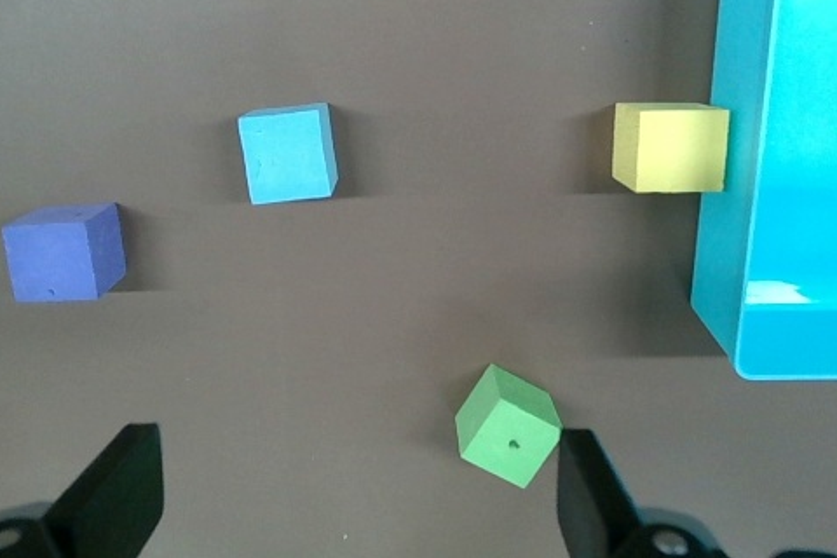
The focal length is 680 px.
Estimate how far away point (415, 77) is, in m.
0.521
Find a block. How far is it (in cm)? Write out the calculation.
Location: (508, 422)
Edge pixels: (485, 470), (531, 384)
Apparent size = √((531 − 485)² + (470 − 384)²) = 98 px
Real size ≈ 8.0 cm
Depth = focal length × real size / apparent size = 680 × 8.0 / 98 = 55.5 cm
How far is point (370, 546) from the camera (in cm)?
61.5
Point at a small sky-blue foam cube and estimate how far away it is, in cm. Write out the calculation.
Location: (288, 142)
Edge pixels: (282, 108), (295, 200)
Apparent size = √((295 − 282)² + (200 − 108)²) = 93 px
Real size ≈ 6.5 cm
Depth = focal length × real size / apparent size = 680 × 6.5 / 93 = 47.5 cm
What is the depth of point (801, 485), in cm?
60.4
